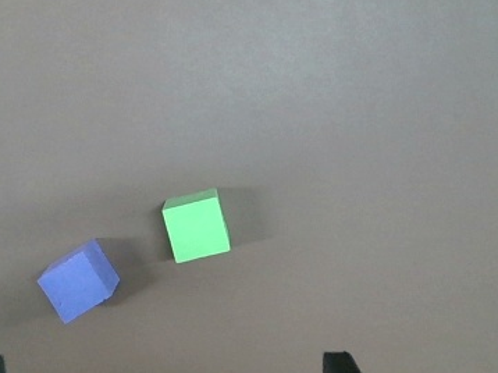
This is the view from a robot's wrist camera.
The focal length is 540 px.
If a caption for this image read 'the purple block at <79, 281> is on the left, the green block at <194, 217> is on the right', would the caption contain an error? No.
For an arm entering from the left edge of the camera's view, which of the green block at <194, 217> or the purple block at <79, 281> is first in line? The purple block.
